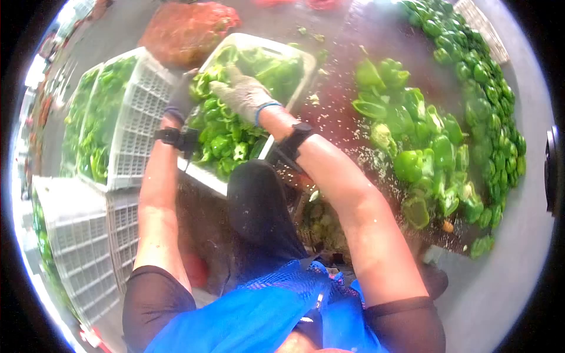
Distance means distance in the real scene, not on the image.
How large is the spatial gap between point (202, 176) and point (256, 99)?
350 mm

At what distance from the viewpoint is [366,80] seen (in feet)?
1.222

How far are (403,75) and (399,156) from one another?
22.3 centimetres

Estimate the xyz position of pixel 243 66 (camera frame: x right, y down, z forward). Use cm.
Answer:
(-13.5, -34.7, 52.2)

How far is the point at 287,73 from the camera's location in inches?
19.46

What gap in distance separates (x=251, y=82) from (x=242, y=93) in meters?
0.031

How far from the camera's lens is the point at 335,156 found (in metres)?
0.241

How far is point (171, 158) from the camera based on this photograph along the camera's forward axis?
1.052 ft

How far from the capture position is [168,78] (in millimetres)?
557

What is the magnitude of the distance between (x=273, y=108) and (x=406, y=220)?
17.96 inches

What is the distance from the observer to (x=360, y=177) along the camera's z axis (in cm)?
22.7

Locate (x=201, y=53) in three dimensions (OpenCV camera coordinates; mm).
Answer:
(-361, -512, 609)

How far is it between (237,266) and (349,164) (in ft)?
1.038

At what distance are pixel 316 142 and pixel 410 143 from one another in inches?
14.25

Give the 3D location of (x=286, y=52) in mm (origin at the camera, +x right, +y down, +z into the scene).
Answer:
(9, -401, 523)

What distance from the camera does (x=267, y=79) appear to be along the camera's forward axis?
0.505 meters

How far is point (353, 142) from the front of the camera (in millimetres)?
423

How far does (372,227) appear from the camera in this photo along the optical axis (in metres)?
0.195
